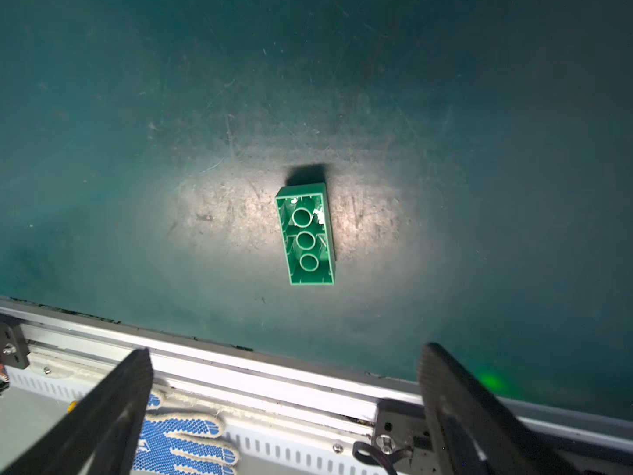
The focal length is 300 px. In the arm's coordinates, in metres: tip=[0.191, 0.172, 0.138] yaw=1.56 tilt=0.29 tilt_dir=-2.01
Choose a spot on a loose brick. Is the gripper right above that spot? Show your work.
Loose brick: at (306, 240)
Where the gripper would land: (313, 220)
Error right in the image ≈ -0.005 m
Error up in the image ≈ -0.016 m
Image right, in the arm's axes = (cos(yaw), sin(yaw)) = (cos(1.56), sin(1.56)) = (0.011, 1.000)
Image up, in the arm's axes = (-sin(yaw), cos(yaw)) = (-1.000, 0.011)
Move = error right × image right + error up × image up = -0.005 × (0.011, 1.000) + (-0.016) × (-1.000, 0.011) = (0.016, -0.005) m
Target = tip + move = (0.191, 0.172) + (0.016, -0.005) = (0.207, 0.167) m
Length of the move = √(0.016² + (-0.005)²) = 0.017 m
Lined up (within 0.02 m)? 0.017 < 0.02, so yes
